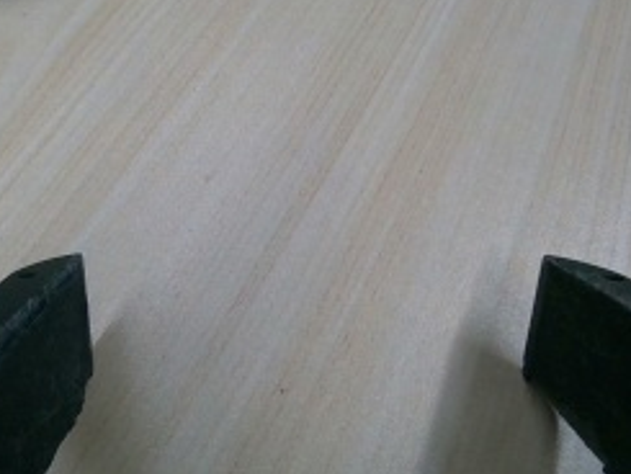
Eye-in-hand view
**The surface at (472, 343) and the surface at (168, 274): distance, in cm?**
6.2 centimeters.

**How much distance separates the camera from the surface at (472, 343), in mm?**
112 millimeters.

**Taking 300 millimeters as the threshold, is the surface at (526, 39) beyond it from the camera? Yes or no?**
No.

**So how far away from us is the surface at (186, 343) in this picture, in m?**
0.106 meters.

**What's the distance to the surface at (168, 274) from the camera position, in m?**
0.113 meters.

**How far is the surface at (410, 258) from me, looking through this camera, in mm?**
120 millimeters.

